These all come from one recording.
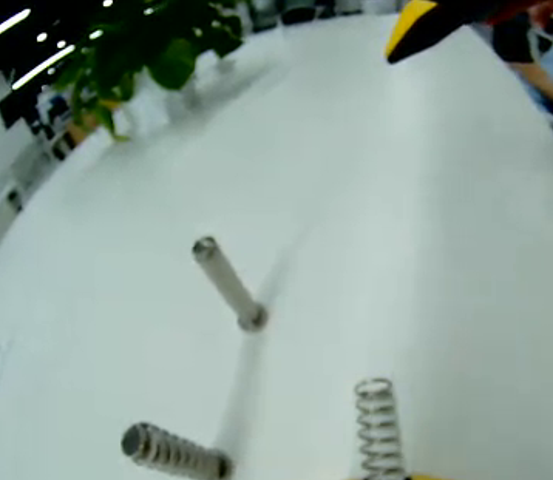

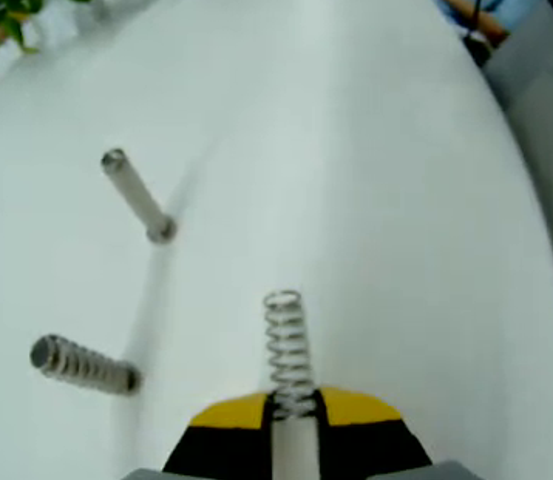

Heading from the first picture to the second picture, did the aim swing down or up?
Down

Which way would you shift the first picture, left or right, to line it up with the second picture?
Left

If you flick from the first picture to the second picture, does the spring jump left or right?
Left

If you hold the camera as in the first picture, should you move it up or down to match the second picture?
Down

